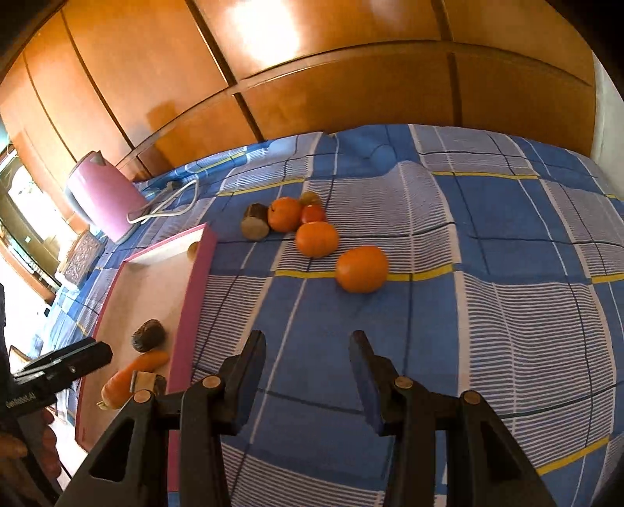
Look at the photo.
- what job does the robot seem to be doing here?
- sorting food items into a tray
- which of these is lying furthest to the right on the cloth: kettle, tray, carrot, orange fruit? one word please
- orange
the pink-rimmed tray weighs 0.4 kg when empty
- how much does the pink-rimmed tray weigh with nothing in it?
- 0.4 kg
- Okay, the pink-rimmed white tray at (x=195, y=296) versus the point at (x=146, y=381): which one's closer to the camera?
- Between the pink-rimmed white tray at (x=195, y=296) and the point at (x=146, y=381), the lens is nearest to the point at (x=146, y=381).
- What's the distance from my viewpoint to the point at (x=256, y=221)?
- The depth of the point at (x=256, y=221) is 25.3cm.
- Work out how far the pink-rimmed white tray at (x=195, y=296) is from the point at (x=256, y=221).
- Measured in 3D, the distance from the pink-rimmed white tray at (x=195, y=296) to the point at (x=256, y=221) is 10.3cm.
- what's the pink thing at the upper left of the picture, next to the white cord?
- a kettle
